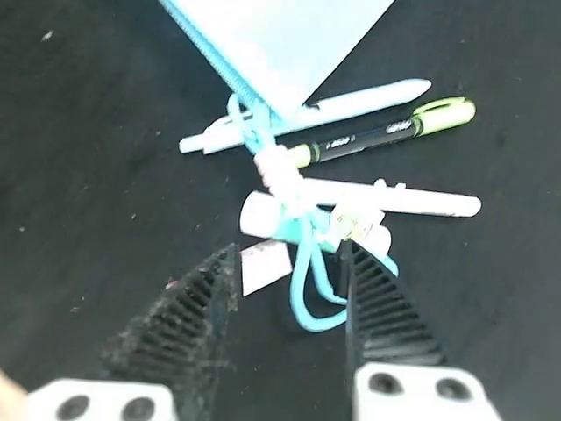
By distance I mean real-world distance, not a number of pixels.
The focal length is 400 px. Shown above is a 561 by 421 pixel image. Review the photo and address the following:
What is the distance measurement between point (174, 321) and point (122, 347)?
0.013m

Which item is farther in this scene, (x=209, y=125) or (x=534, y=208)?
(x=534, y=208)

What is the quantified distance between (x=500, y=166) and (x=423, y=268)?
0.298 ft

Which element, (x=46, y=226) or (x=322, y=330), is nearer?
(x=46, y=226)

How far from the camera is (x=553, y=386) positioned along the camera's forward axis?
326 mm

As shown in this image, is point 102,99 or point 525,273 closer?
point 102,99

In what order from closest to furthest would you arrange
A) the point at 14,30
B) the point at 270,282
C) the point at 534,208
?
the point at 14,30 < the point at 270,282 < the point at 534,208

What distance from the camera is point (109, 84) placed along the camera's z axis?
172 mm

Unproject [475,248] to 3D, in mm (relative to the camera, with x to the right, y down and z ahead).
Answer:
(136, 28, 271)

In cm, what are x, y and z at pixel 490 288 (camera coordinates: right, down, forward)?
(15.2, 5.8, 28.1)

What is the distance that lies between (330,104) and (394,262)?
0.105 metres

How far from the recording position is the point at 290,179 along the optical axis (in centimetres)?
18.6

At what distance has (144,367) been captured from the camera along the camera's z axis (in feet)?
0.275

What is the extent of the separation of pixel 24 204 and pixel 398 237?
197 millimetres

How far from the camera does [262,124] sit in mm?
185

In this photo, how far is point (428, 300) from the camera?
10.20 inches

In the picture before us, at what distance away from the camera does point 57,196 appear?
0.169 meters

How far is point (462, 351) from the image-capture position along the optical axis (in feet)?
0.910

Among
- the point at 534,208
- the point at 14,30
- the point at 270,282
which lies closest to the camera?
the point at 14,30

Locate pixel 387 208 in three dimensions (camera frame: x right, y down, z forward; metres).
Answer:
(0.065, 0.001, 0.232)

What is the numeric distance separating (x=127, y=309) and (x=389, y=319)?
0.435 feet

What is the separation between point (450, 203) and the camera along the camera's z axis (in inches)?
9.84

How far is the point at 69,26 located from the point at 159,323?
135 millimetres
